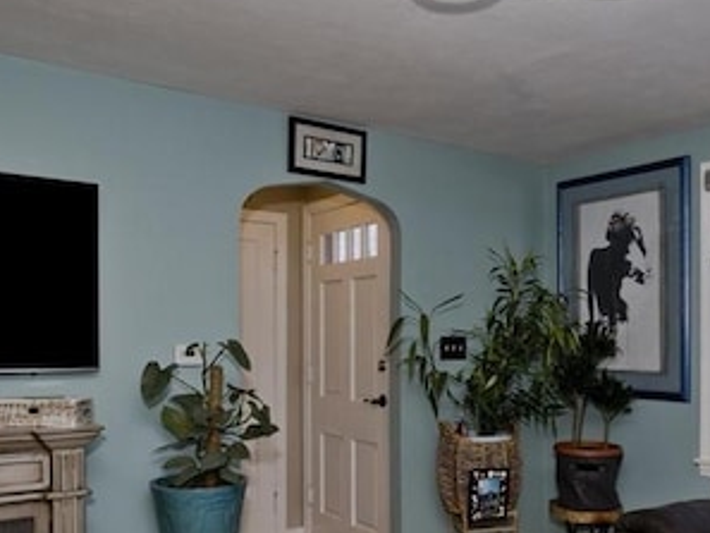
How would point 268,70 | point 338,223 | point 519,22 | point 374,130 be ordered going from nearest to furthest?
point 519,22
point 268,70
point 374,130
point 338,223

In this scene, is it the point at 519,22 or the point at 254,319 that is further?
the point at 254,319

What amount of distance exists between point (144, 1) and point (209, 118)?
988mm

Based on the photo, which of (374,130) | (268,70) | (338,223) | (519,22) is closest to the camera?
(519,22)

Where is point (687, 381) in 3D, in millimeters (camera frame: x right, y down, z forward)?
(1756, 599, 3766)

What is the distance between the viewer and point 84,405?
3035 millimetres

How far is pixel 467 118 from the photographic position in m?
3.83

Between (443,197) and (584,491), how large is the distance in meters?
1.80

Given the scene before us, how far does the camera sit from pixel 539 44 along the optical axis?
287 centimetres

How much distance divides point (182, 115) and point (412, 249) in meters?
1.34

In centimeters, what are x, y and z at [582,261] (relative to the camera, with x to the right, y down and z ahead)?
(137, -3, 447)

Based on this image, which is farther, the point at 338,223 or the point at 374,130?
the point at 338,223

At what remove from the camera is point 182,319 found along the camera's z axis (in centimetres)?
356

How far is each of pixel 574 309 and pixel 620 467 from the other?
0.99 metres

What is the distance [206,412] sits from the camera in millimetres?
3284

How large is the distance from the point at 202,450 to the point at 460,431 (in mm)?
1327

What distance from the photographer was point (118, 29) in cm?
297

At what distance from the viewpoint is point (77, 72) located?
135 inches

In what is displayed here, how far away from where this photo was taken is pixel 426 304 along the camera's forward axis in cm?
424

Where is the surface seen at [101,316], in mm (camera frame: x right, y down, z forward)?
(-1034, 227, 3376)

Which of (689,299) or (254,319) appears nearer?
(689,299)

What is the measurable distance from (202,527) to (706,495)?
2464mm

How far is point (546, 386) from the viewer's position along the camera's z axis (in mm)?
4049
